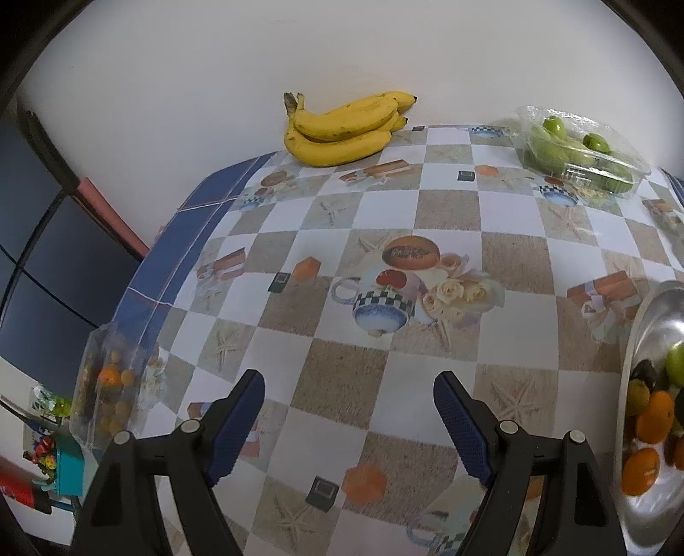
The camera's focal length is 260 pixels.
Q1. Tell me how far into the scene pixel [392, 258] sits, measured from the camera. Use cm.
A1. about 23.7 centimeters

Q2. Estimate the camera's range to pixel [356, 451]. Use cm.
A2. about 16.3 centimeters

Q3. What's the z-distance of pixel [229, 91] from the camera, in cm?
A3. about 37.1 centimeters

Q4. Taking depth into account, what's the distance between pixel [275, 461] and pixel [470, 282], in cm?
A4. about 21.4 centimeters

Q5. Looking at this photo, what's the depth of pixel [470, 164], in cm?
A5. about 27.2 centimeters

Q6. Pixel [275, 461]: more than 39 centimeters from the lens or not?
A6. no

